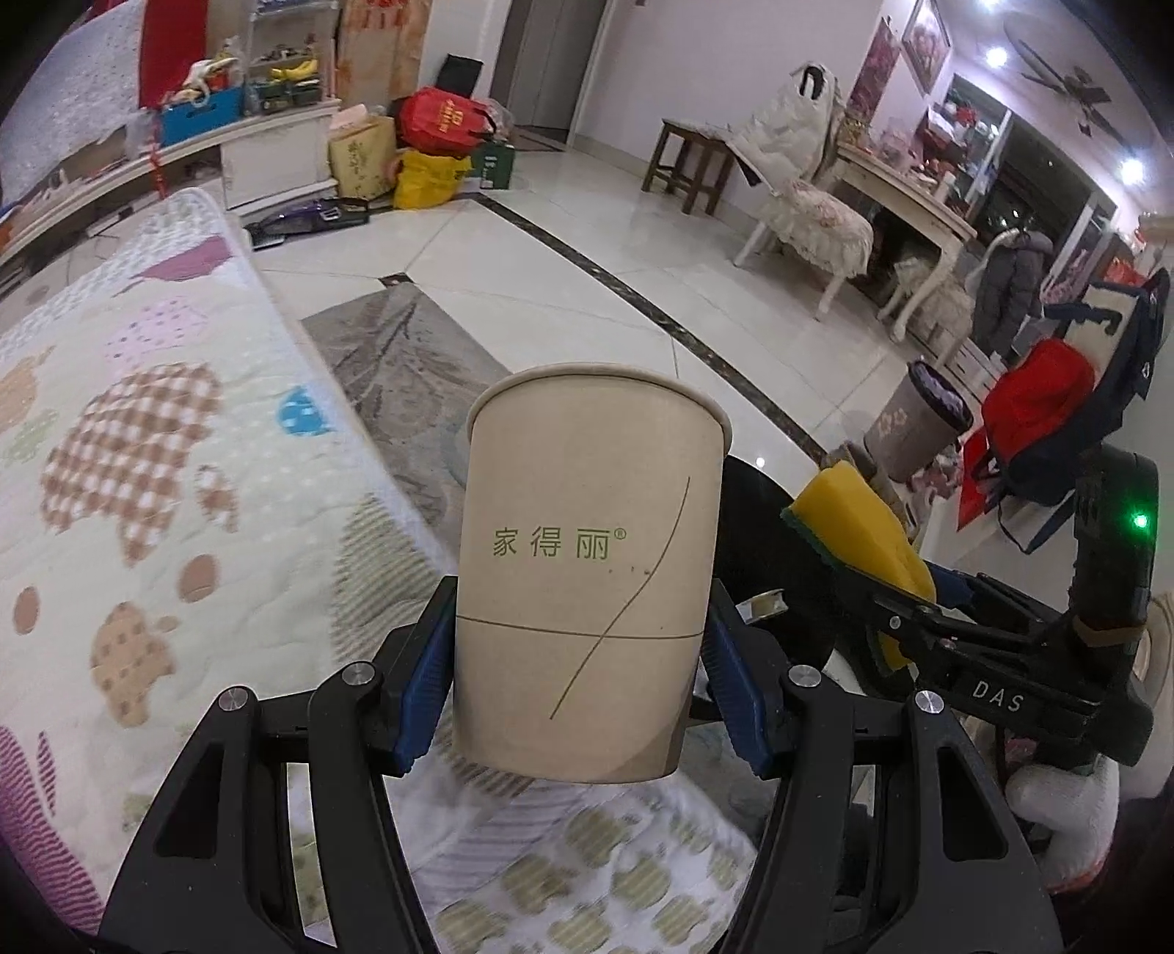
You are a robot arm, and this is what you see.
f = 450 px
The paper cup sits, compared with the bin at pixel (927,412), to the left in the photo.
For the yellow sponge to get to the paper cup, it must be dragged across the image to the left.
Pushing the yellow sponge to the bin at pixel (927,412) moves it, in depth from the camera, farther
